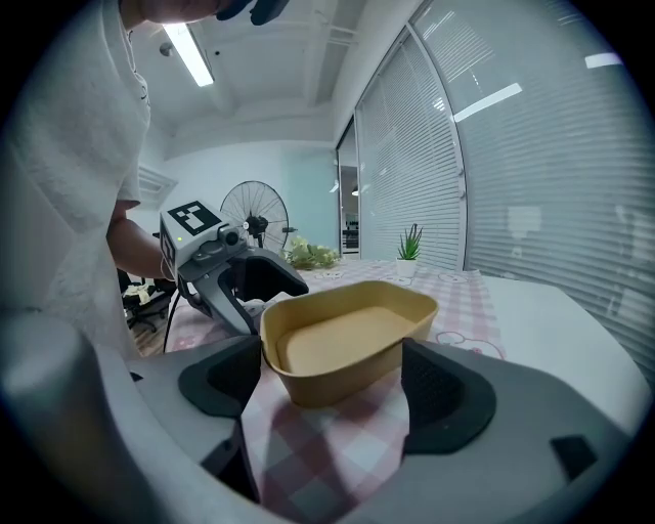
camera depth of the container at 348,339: 0.16 m
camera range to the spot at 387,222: 1.09 m
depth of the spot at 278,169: 2.08 m
